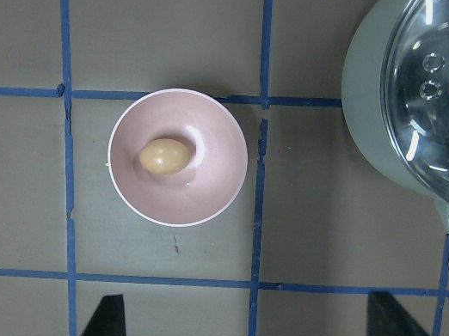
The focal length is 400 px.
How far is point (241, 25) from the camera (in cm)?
46.3
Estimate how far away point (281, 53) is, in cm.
46.6
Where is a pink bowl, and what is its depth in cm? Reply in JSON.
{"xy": [187, 198], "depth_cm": 47.0}
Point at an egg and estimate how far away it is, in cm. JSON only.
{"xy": [164, 155], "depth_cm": 45.4}
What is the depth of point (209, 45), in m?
0.47
